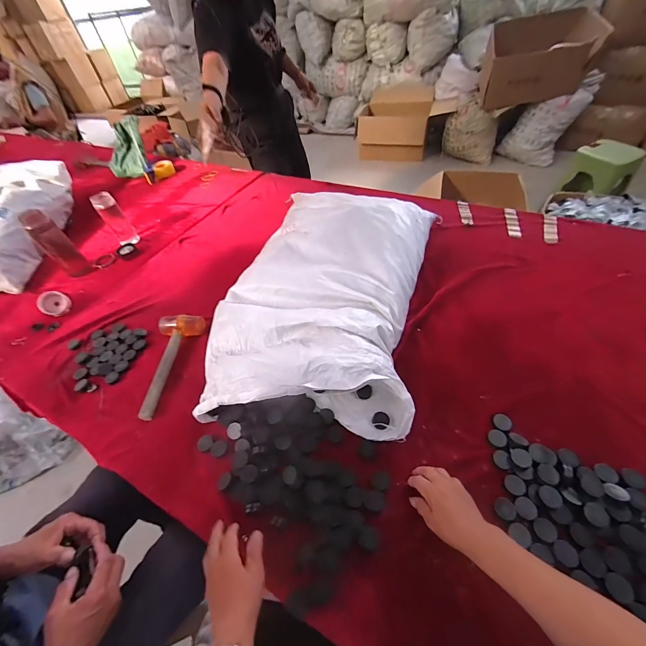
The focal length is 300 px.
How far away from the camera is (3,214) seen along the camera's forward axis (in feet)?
3.442

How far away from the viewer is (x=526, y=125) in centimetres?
215.8

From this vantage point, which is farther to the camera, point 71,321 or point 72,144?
point 72,144

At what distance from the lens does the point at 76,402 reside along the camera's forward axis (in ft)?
2.374

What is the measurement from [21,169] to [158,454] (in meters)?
1.455

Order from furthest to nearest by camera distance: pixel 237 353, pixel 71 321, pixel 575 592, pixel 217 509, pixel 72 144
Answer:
1. pixel 72 144
2. pixel 71 321
3. pixel 237 353
4. pixel 217 509
5. pixel 575 592

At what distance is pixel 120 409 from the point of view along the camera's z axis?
70.7 centimetres

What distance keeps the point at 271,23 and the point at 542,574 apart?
1682 mm

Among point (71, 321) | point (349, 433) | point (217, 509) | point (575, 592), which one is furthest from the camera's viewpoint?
point (71, 321)

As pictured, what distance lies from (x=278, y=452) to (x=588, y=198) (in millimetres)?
1875

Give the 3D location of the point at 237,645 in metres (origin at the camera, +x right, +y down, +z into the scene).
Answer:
(-0.094, 0.357, 0.333)

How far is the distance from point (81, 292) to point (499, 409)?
1271 millimetres

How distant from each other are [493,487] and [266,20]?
5.274ft

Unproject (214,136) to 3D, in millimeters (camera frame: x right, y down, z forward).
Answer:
(-316, -542, 873)

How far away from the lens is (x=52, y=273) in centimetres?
108.2

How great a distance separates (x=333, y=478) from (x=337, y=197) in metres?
0.795

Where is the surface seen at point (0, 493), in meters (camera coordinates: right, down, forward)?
(-1.407, 0.745, 1.313)

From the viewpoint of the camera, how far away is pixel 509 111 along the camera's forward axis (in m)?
2.151

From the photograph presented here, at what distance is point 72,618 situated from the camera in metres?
0.438

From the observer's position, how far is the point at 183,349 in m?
0.779

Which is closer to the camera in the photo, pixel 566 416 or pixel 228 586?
pixel 228 586

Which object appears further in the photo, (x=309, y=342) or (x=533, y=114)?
(x=533, y=114)

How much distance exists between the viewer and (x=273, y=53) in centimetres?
116.8
